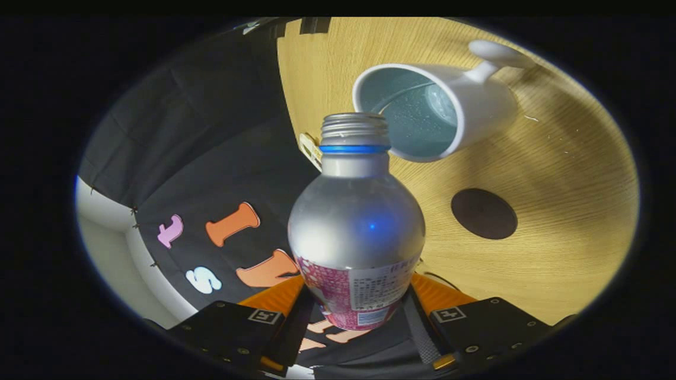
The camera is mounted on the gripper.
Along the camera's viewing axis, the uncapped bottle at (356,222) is 0.072 m out.
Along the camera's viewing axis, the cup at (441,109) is 0.110 m out.
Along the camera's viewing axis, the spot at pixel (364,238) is 0.071 m out.
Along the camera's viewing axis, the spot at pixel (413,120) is 0.110 m out.
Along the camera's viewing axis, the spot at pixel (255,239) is 0.597 m out.
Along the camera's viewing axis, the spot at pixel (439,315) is 0.060 m out.
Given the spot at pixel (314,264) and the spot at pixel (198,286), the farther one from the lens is the spot at pixel (198,286).
